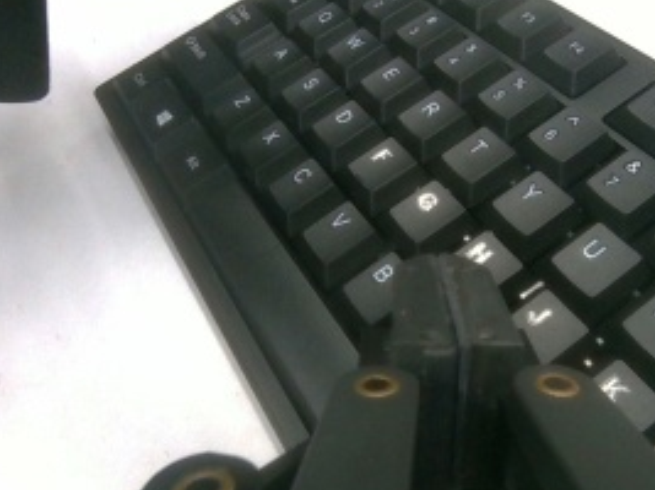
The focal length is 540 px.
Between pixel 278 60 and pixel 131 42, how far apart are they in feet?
0.306

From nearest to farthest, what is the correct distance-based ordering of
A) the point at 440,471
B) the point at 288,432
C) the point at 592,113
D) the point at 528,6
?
the point at 440,471, the point at 288,432, the point at 592,113, the point at 528,6

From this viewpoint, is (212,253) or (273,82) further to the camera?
(273,82)

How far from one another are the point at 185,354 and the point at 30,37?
8.4cm

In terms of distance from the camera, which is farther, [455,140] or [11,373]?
[11,373]

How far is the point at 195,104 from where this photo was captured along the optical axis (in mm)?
172

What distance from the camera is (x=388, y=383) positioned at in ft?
0.216

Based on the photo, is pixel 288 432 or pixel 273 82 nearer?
pixel 288 432

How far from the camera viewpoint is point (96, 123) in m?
0.205

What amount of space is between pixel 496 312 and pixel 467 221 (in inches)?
1.75

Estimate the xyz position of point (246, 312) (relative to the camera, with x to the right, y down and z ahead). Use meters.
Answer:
(-0.018, 0.016, 0.125)

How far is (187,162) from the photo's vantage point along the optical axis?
0.511 feet

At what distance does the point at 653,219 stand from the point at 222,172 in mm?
107

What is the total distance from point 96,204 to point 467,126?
122 millimetres

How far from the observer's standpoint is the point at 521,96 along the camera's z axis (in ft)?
0.428

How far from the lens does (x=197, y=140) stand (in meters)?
0.159

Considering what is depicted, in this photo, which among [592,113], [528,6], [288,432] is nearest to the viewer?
[288,432]

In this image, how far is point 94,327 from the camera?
0.513 ft

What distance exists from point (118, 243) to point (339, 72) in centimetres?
8.5

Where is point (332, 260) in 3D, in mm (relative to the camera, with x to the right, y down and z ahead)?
(2, 4, 123)

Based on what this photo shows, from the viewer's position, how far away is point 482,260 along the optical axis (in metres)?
0.111

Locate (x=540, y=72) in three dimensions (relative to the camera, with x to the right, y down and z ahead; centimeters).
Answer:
(5.7, -4.6, 13.7)

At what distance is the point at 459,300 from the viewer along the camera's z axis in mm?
80
